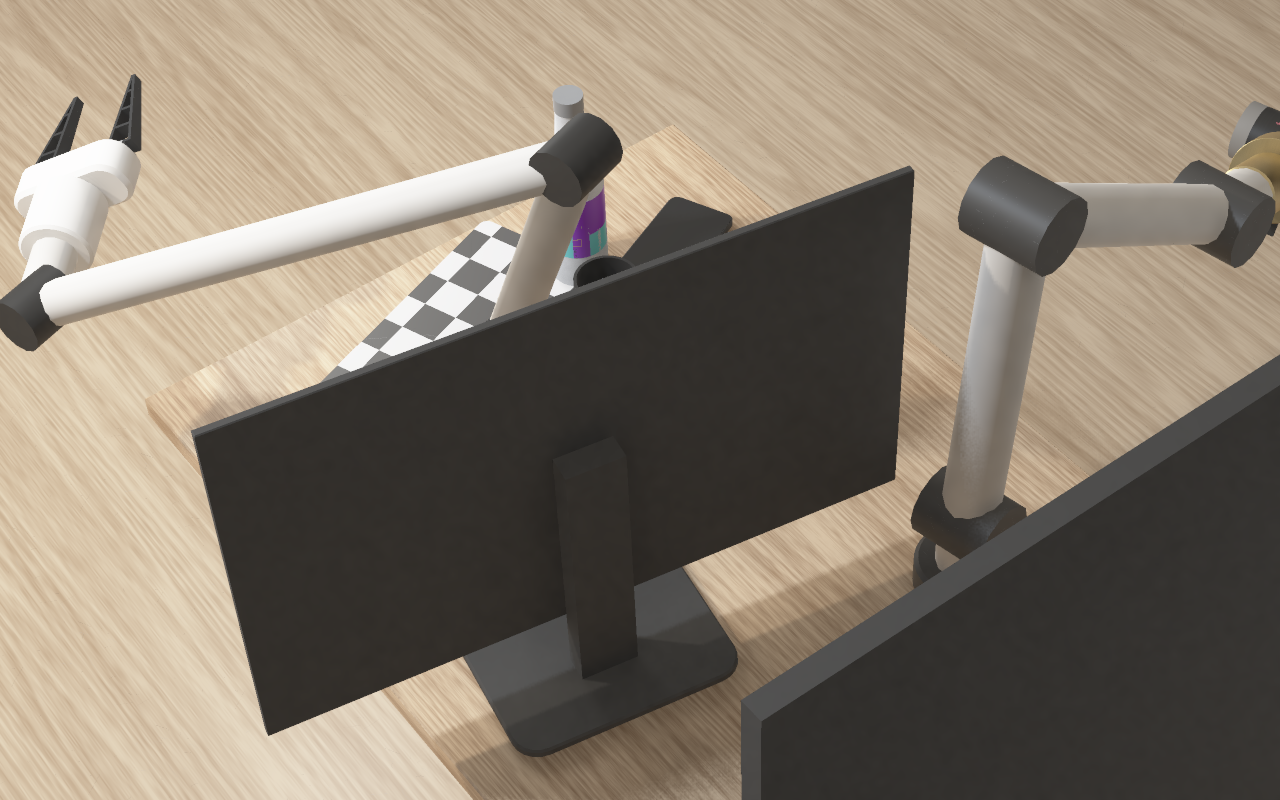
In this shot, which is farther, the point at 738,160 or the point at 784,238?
the point at 738,160

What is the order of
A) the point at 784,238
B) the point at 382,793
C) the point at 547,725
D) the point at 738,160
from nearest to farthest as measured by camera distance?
the point at 784,238 < the point at 547,725 < the point at 382,793 < the point at 738,160

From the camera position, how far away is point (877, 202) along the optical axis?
6.511ft

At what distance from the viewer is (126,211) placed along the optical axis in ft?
12.023

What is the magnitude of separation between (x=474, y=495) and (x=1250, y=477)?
62.4 centimetres

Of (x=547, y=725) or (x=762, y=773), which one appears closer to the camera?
(x=762, y=773)

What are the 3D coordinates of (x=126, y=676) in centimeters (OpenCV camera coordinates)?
(-64.0, 34.5, 307.9)

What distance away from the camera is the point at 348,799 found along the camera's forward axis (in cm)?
294.3

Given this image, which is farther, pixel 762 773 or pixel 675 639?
pixel 675 639

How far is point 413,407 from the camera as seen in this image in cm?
189.5

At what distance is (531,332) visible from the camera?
1.900 m

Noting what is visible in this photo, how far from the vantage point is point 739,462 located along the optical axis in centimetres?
213.1

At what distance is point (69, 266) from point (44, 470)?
3.462 feet

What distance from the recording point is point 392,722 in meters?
3.017

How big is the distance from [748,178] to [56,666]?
1251mm

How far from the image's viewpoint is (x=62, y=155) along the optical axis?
2.393 metres

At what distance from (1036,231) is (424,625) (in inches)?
23.92

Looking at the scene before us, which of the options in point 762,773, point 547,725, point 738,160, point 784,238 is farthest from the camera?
point 738,160

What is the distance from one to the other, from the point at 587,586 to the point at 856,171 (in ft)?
5.524

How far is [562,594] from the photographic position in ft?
7.024

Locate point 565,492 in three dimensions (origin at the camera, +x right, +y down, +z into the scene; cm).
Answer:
(-6.1, 7.5, 200.9)

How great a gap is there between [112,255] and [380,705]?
0.931 meters

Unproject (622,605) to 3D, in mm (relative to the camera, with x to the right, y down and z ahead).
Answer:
(-15, 179, 2146)
